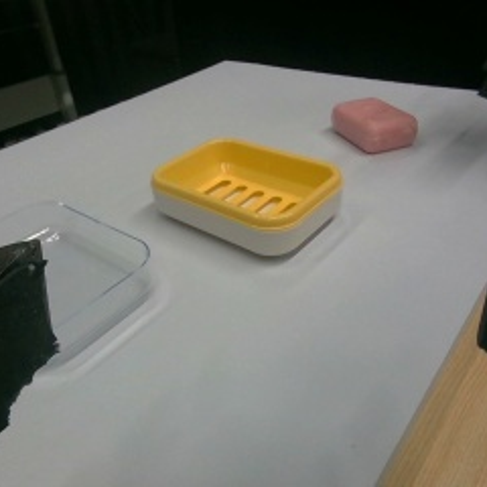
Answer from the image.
Query: Please compute the straight-line distance between the pink soap bar at (374, 124) and the yellow soap dish at (246, 191).
[A] 14.5 cm [B] 3.5 cm [C] 7.1 cm [D] 29.7 cm
Result: [A]
Query: Is the yellow soap dish at (246, 191) more than 30 cm wide, edge to edge?
[A] No [B] Yes
Result: [A]
Query: From this photo, how wide is the pink soap bar at (374, 124)?
[A] 12.8 cm [B] 8.0 cm [C] 5.0 cm [D] 20.4 cm
Result: [B]
Query: How far into the scene is the pink soap bar at (374, 124), counting from the camera?
[A] 23.9 cm [B] 68.7 cm [C] 40.5 cm
Result: [C]
Query: What's the z-distance of the yellow soap dish at (246, 191) from the camera?
[A] 75.9 cm [B] 35.9 cm [C] 160.6 cm [D] 339.8 cm
Result: [B]
